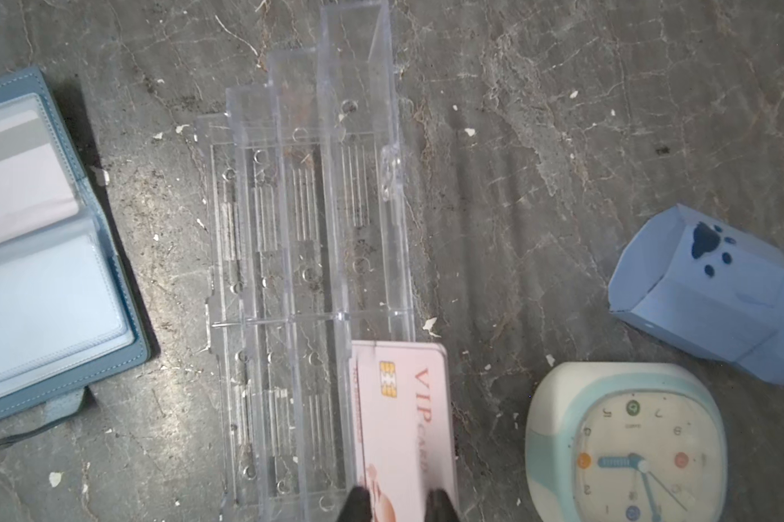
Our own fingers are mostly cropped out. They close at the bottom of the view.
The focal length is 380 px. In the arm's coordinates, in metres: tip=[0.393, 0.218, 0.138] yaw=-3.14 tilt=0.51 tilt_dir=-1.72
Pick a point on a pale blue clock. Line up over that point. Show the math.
Pale blue clock: pixel (627, 460)
Going straight down, the gripper lands at: (387, 451)
Gap right in the image ≈ 0.129 m
Gap up in the image ≈ -0.028 m
Image right, in the arm's axes = (cos(yaw), sin(yaw)) = (cos(-3.14), sin(-3.14)) = (-1.000, -0.002)
Image up, in the arm's axes = (-sin(yaw), cos(yaw)) = (0.002, -1.000)
Move = gap right × image right + gap up × image up = 0.129 × (-1.000, -0.002) + (-0.028) × (0.002, -1.000) = (-0.129, 0.028) m
New position = tip + move = (0.393, 0.218) + (-0.129, 0.028) = (0.264, 0.246) m
Length of the move = √((-0.129)² + 0.028²) = 0.132 m
Lined up to begin with (within 0.02 m)? 0.132 ≥ 0.02, so no
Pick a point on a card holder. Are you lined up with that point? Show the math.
Card holder: pixel (0, 245)
Going straight down, the gripper lands at: (387, 451)
Gap right in the image ≈ -0.204 m
Gap up in the image ≈ 0.078 m
Image right, in the arm's axes = (cos(yaw), sin(yaw)) = (cos(-3.14), sin(-3.14)) = (-1.000, -0.002)
Image up, in the arm's axes = (-sin(yaw), cos(yaw)) = (0.002, -1.000)
Move = gap right × image right + gap up × image up = -0.204 × (-1.000, -0.002) + 0.078 × (0.002, -1.000) = (0.204, -0.078) m
New position = tip + move = (0.393, 0.218) + (0.204, -0.078) = (0.597, 0.140) m
Length of the move = √(0.204² + (-0.078)²) = 0.218 m
Lined up (within 0.02 m)? 0.218 ≥ 0.02, so no
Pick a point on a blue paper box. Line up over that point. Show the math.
Blue paper box: pixel (731, 302)
Going straight down, the gripper lands at: (387, 451)
Gap right in the image ≈ 0.158 m
Gap up in the image ≈ 0.049 m
Image right, in the arm's axes = (cos(yaw), sin(yaw)) = (cos(-3.14), sin(-3.14)) = (-1.000, -0.002)
Image up, in the arm's axes = (-sin(yaw), cos(yaw)) = (0.002, -1.000)
Move = gap right × image right + gap up × image up = 0.158 × (-1.000, -0.002) + 0.049 × (0.002, -1.000) = (-0.158, -0.049) m
New position = tip + move = (0.393, 0.218) + (-0.158, -0.049) = (0.235, 0.169) m
Length of the move = √((-0.158)² + (-0.049)²) = 0.165 m
Lined up to begin with (within 0.02 m)? 0.165 ≥ 0.02, so no
